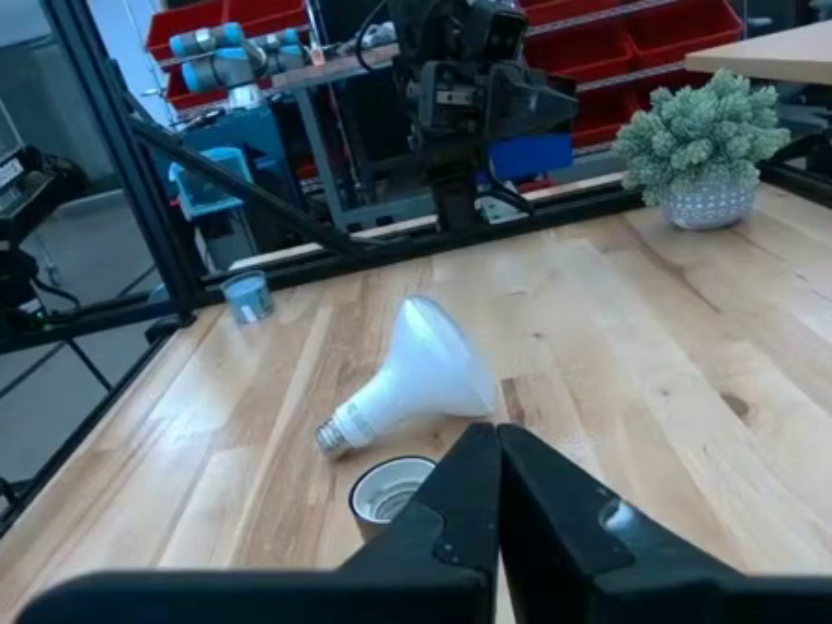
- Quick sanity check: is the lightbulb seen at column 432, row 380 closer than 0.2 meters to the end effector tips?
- No.
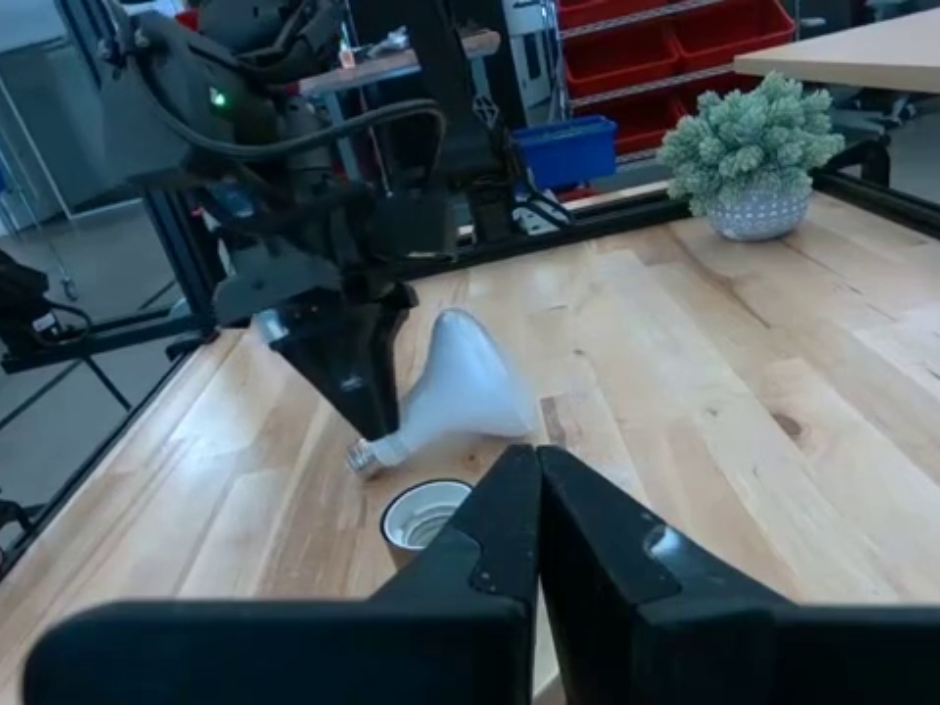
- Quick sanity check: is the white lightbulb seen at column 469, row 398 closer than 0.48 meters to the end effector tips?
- Yes.
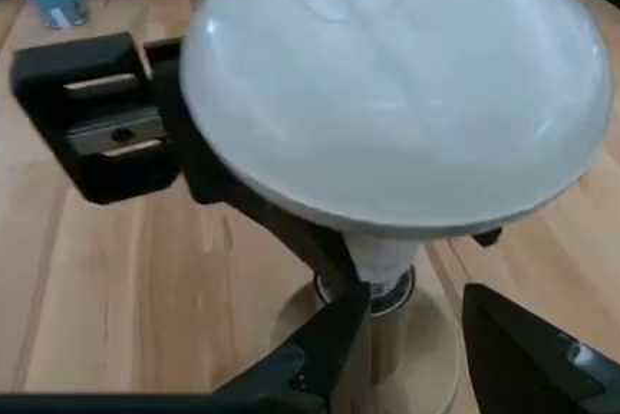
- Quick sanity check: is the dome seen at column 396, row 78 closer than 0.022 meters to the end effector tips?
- No.
